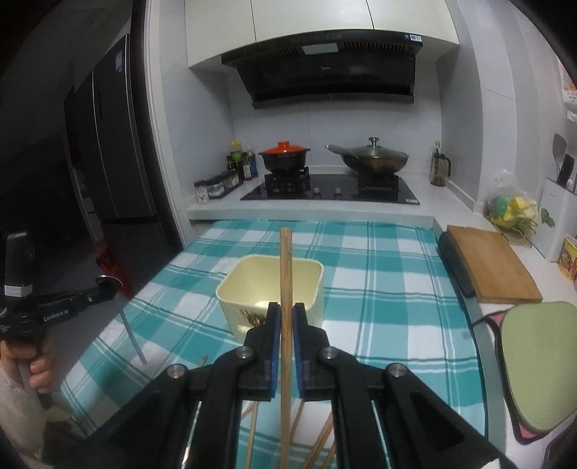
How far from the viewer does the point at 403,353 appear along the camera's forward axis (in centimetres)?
31.9

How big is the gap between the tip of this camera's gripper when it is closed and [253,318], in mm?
205

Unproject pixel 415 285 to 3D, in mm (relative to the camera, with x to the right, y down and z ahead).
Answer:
(307, 85, 451)

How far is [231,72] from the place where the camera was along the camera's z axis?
1010mm

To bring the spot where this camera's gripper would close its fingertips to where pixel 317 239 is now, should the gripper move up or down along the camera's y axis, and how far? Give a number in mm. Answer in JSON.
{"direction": "up", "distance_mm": 69}

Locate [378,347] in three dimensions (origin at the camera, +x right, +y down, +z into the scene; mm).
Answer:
(166, 175, 341)

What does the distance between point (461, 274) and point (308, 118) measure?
1099mm

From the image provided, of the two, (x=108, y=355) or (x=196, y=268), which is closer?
(x=108, y=355)

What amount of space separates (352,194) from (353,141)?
1.517 feet

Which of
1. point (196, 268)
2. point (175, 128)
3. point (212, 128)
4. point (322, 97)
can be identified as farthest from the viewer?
point (212, 128)

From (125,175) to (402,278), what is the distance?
4.182ft

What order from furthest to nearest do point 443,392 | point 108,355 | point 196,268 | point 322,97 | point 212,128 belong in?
point 212,128 → point 322,97 → point 196,268 → point 108,355 → point 443,392

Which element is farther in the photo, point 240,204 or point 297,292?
point 240,204

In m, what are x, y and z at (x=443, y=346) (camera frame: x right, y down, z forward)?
(0.295, 0.180, 0.303)

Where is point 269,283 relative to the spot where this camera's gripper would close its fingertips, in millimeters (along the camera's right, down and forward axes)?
(-31, 30, 306)

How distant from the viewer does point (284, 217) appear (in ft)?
2.671

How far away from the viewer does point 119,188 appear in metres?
0.961

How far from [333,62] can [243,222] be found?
0.858 metres

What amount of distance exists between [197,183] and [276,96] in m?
0.625

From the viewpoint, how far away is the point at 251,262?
42.2 cm

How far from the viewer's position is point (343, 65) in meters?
0.737

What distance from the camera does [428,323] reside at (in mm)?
355

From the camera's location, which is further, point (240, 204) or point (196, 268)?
point (240, 204)

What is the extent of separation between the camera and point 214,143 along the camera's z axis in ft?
3.515

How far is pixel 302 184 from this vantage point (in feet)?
3.252

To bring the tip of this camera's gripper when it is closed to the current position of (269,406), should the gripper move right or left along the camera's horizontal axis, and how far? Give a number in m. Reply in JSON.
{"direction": "left", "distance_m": 0.024}

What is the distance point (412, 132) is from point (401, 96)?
0.219 metres
